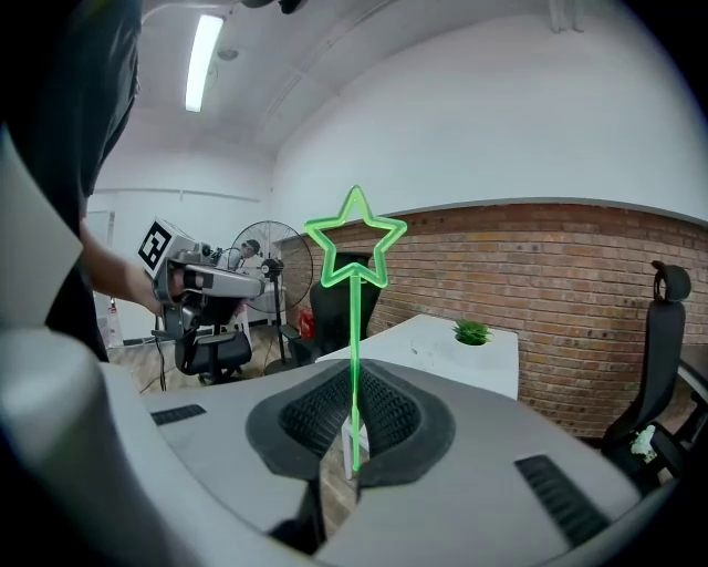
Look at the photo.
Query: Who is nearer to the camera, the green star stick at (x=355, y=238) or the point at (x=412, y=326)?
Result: point at (x=412, y=326)
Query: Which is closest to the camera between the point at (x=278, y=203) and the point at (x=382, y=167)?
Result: point at (x=382, y=167)
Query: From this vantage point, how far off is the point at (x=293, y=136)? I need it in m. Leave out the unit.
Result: 2.10
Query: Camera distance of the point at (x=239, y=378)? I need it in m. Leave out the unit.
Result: 1.37
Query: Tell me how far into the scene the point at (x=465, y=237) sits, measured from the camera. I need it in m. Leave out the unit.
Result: 0.88
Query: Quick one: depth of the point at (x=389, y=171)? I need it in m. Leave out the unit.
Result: 1.05
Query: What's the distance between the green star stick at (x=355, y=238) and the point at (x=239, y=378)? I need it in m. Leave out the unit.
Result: 1.82
